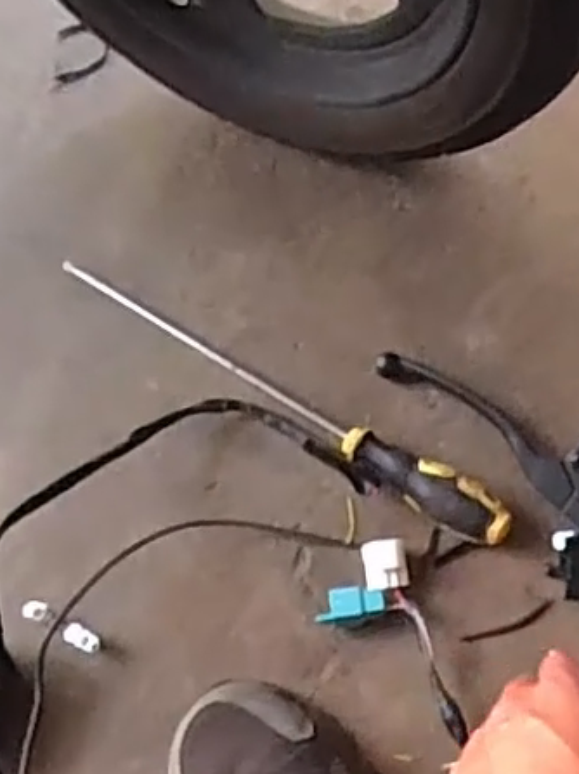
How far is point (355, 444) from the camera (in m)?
0.604
